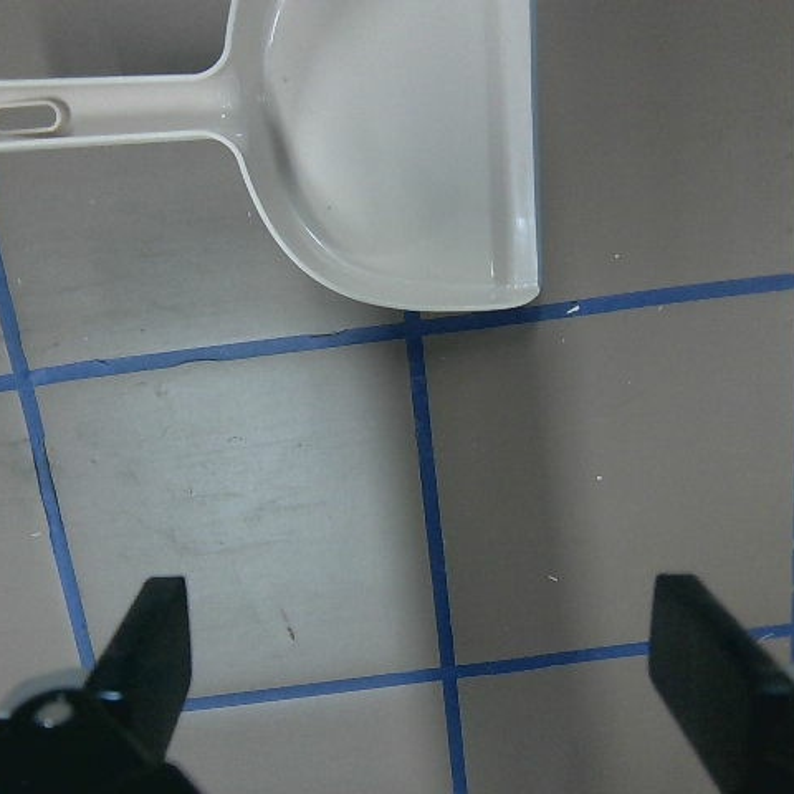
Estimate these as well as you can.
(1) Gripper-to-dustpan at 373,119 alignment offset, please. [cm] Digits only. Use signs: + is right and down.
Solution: (-1.5, -13.3)
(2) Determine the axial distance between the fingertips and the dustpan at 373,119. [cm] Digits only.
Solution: 31.0
